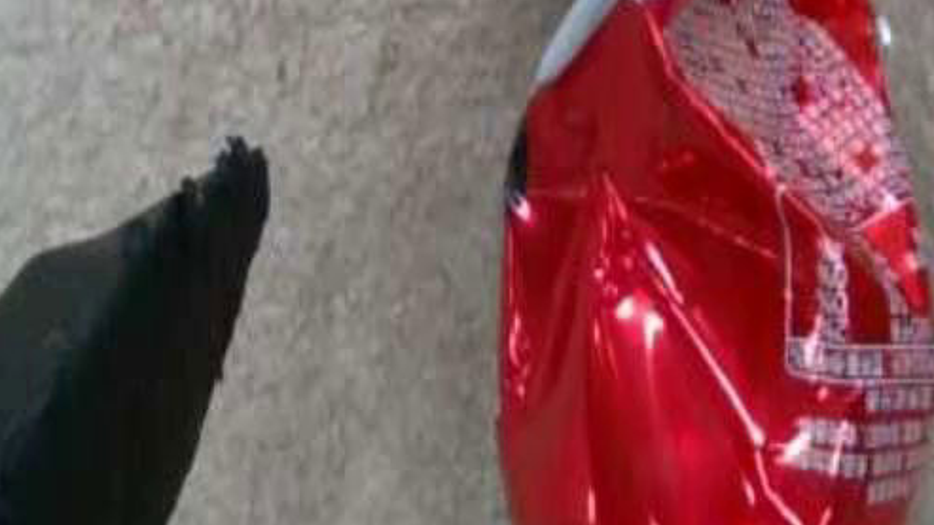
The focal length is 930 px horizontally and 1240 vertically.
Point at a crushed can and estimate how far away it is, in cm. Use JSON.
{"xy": [705, 163], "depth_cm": 12.3}
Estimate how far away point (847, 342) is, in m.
0.118
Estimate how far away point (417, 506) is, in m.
0.167
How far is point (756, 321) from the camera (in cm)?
11.9
